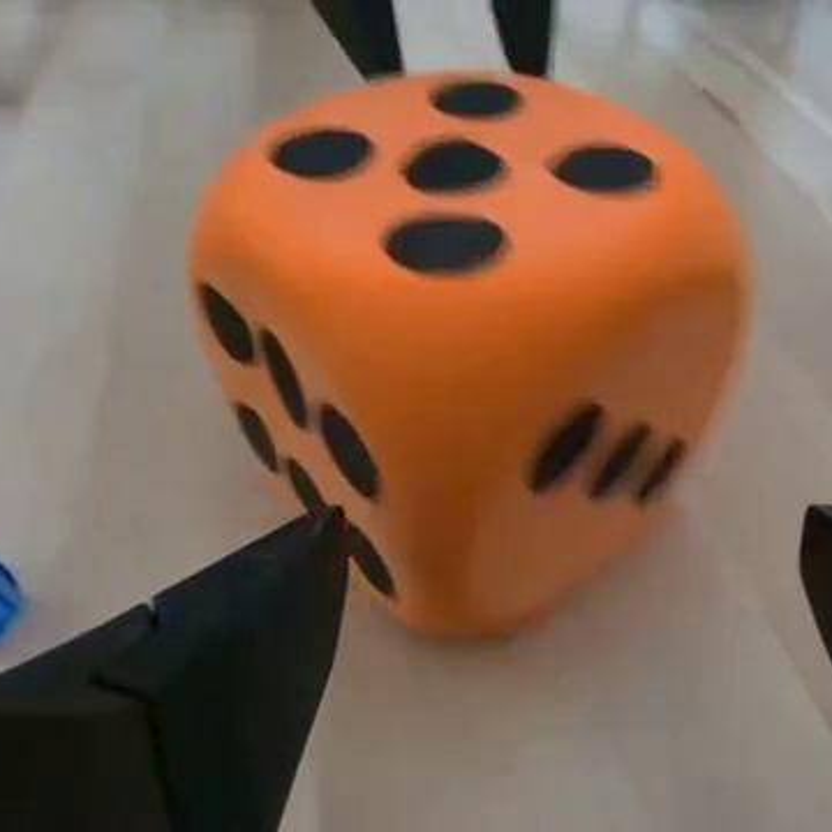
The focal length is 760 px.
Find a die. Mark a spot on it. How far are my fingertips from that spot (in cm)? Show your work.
Where the fingertips would meet: at (588, 542), depth ~ 10.9 cm
Die: at (468, 262), depth ~ 10.0 cm
Forward = object depth - fingertip depth = 10.0 - 10.9 = -0.9 cm
Right of the fingertips ~ -1.7 cm
Down from the fingertips ~ -3.9 cm
Total distance = sqrt(forward**2 + right**2 + down**2) = sqrt((-0.9)**2 + (-1.7)**2 + (-3.9)**2) = 4.3 cm
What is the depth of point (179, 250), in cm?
23.7
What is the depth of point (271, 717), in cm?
8.0
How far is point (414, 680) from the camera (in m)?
0.141
